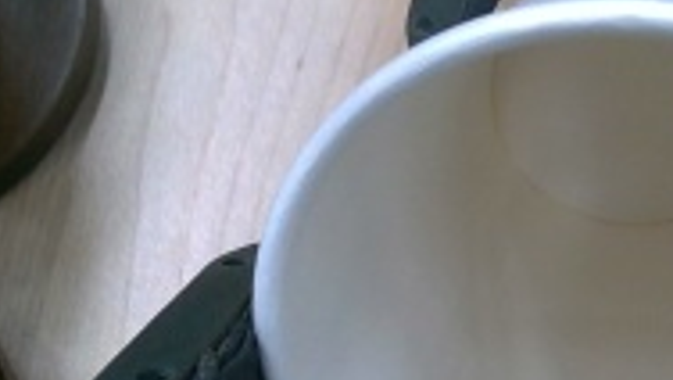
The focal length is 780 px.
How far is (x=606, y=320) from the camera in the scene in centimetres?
10.7

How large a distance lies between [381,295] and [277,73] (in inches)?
4.74

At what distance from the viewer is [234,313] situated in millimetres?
80

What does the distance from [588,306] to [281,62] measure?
0.383 ft

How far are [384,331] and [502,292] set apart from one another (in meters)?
0.03

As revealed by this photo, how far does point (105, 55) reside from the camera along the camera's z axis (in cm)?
20.7

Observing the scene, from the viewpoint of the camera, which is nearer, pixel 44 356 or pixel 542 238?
pixel 542 238

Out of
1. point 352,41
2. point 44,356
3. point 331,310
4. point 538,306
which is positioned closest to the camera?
point 331,310

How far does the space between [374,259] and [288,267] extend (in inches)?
0.61

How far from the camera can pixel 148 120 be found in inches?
7.91

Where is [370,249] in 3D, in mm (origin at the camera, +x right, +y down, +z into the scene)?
(4, 7, 89)

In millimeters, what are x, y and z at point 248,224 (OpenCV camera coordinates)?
(-20, 8, 192)

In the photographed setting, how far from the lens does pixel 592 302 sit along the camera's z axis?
11.0 centimetres

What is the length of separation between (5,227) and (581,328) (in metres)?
0.14

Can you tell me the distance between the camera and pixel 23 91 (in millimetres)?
193

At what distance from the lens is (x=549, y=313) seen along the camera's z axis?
109mm

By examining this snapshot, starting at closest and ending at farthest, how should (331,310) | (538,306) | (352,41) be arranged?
(331,310) → (538,306) → (352,41)

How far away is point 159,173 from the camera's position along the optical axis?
196 mm

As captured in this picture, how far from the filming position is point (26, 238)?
0.19 m

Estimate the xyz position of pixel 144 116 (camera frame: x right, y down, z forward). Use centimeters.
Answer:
(-4.4, -1.7, 20.1)

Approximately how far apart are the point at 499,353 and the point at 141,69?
0.13 metres

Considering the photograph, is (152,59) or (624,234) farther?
(152,59)

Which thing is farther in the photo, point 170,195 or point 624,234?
point 170,195
